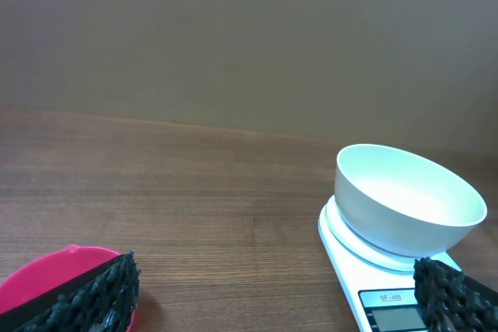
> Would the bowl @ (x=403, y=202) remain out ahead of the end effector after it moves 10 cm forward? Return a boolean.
True
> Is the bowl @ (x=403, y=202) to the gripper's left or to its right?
Right.
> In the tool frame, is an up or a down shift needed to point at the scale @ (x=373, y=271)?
Down.
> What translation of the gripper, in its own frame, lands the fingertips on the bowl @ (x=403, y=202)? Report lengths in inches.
Right 6.3 in; down 5.8 in; forward 10.5 in.
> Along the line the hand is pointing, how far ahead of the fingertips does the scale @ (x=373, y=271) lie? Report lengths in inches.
6.3 in.
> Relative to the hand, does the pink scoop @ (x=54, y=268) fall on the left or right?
Left.
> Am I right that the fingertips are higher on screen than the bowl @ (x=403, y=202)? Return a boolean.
False.
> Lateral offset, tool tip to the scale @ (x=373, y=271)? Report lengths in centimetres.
Right 9.4 cm.
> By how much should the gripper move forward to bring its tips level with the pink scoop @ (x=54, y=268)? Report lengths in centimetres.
10.0 cm.
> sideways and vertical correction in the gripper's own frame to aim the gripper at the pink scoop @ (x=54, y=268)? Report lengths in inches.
Left 7.0 in; down 3.9 in.
